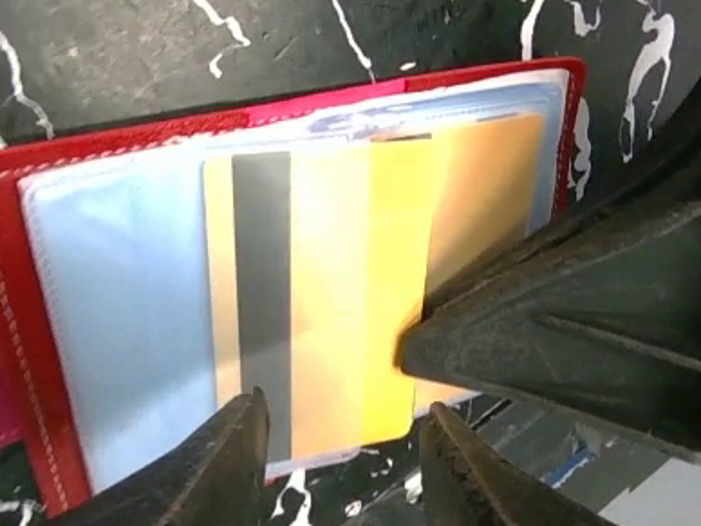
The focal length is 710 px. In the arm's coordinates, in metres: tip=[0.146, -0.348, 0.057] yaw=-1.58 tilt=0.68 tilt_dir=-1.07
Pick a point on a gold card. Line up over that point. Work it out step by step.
Gold card: at (324, 317)
Where the gripper would land: (268, 344)
Error right in the picture ≈ 0.014 m
Error up in the picture ≈ 0.005 m
Picture right, in the arm's axes = (cos(yaw), sin(yaw)) = (cos(-1.58), sin(-1.58)) = (-0.009, -1.000)
Picture up, in the arm's axes = (-sin(yaw), cos(yaw)) = (1.000, -0.009)
Move = error right * picture right + error up * picture up = 0.014 * (-0.009, -1.000) + 0.005 * (1.000, -0.009) = (0.005, -0.014) m
New position = tip + move = (0.146, -0.348) + (0.005, -0.014) = (0.151, -0.362) m
Distance to move = sqrt(0.005^2 + (-0.014)^2) = 0.015 m
Lined up before moving (within 0.02 m)? 0.015 < 0.02, so yes
